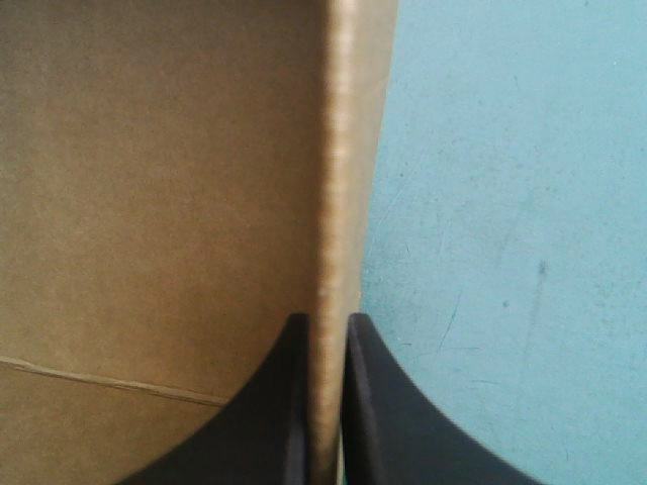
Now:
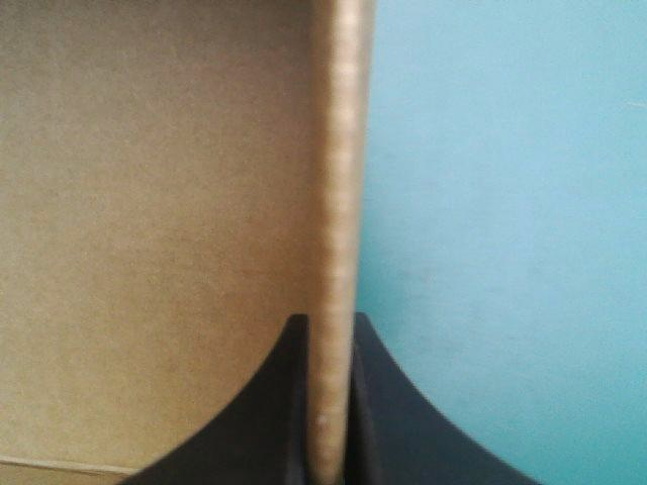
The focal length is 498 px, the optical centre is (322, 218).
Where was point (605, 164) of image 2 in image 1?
out of view
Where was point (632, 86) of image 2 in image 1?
out of view
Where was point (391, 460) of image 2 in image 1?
on the gripper
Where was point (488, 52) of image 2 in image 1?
out of view
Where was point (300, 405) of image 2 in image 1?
on the gripper
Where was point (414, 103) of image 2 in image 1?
out of view
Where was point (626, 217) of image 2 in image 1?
out of view
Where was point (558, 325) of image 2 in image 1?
out of view
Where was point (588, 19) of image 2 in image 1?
out of view
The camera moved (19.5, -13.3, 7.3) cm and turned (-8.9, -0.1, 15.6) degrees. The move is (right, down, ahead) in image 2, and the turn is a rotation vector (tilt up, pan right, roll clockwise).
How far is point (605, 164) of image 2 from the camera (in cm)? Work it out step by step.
Match in image 1: out of view, so can't triangulate
Depth: about 27.8 cm
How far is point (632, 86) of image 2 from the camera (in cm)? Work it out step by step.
Match in image 1: out of view, so can't triangulate
Depth: about 26.9 cm
